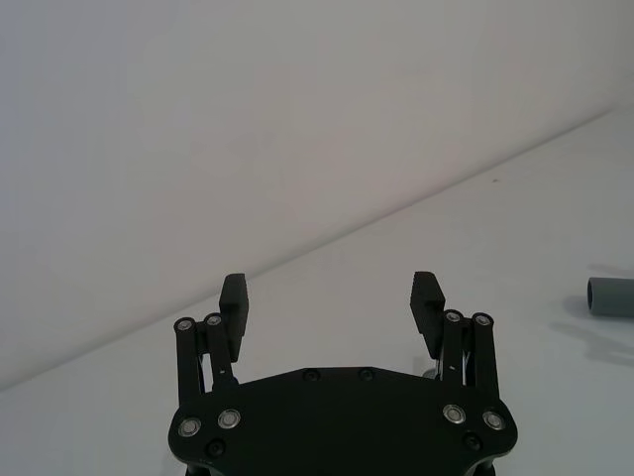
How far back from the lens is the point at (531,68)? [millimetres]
~525 mm
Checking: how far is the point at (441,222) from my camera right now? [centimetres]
~47.6 cm
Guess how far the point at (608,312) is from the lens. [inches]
~11.3 in
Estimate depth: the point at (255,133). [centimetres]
~39.4 cm
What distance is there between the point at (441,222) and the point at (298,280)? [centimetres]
~18.8 cm
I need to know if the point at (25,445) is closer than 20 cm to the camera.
no
